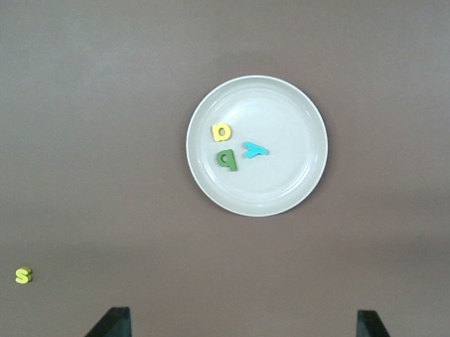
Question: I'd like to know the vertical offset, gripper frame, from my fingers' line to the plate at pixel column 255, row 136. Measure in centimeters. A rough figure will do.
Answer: Up 7 cm

